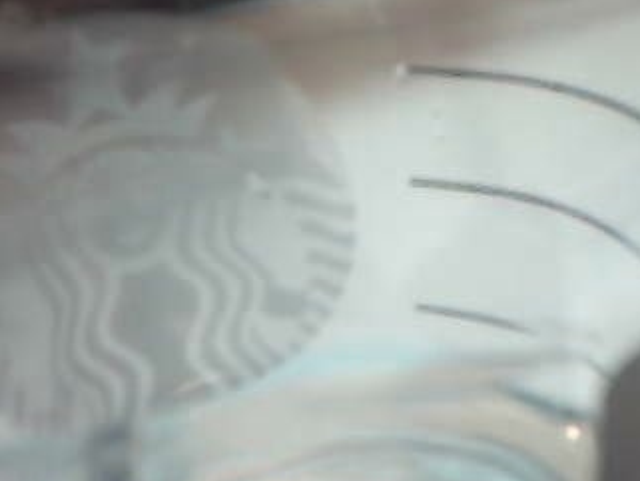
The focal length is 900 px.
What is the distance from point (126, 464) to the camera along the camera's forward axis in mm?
175

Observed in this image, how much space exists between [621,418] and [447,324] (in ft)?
0.154

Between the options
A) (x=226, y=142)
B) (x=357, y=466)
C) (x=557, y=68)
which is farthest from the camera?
(x=557, y=68)

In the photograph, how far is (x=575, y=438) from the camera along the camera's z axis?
0.162 metres

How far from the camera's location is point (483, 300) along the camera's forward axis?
0.205m

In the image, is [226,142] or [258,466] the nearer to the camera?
[258,466]

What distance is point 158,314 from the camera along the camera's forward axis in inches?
8.49

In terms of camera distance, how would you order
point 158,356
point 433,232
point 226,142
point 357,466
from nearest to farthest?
point 357,466, point 158,356, point 433,232, point 226,142

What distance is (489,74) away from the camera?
31.1 centimetres

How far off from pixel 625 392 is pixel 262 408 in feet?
0.234

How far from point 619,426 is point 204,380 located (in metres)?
0.085

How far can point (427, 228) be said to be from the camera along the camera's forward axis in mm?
234

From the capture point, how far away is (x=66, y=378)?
201 mm

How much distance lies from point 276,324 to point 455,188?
7.3 cm

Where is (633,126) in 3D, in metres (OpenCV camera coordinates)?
(0.098, -0.036, 0.274)

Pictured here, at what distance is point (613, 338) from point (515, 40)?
0.177m

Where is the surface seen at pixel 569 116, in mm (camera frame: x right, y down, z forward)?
(80, -40, 283)

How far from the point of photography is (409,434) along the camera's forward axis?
0.170 meters

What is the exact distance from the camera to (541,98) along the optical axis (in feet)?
0.966

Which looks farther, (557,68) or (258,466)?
(557,68)

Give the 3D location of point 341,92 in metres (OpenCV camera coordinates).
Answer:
(0.007, -0.049, 0.301)

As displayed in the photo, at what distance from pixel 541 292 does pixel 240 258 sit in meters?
0.075

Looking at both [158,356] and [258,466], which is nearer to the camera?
[258,466]
